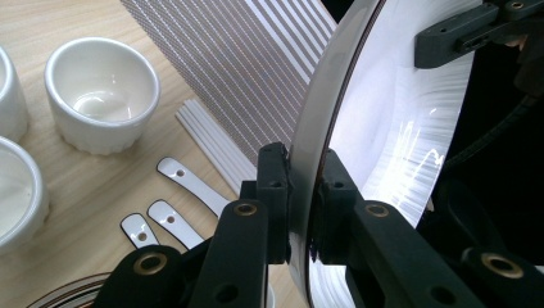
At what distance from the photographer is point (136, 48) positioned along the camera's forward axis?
26.4cm

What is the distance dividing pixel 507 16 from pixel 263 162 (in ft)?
0.513

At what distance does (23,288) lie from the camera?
0.580 feet

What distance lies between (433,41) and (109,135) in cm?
20.3

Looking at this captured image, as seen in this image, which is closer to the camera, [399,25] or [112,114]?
[399,25]

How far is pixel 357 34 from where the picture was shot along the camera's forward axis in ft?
0.251

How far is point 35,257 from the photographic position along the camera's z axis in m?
0.184

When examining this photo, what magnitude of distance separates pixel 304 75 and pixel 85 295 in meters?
0.334

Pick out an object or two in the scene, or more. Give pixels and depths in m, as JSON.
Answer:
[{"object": "small white cup", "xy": [102, 93], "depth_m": 0.229}]

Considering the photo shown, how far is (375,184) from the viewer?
0.681 ft

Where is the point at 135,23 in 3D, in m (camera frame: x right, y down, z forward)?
(-0.133, -0.128, 0.271)

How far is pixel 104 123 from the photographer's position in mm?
166

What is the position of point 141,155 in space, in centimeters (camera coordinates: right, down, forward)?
(-11.1, 0.1, 23.9)

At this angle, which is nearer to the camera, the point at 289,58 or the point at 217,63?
the point at 217,63

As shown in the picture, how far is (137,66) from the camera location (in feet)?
0.636

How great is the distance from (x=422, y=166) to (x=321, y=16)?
0.334m

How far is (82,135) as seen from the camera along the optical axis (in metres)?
0.182

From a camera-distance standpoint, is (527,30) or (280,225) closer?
(280,225)
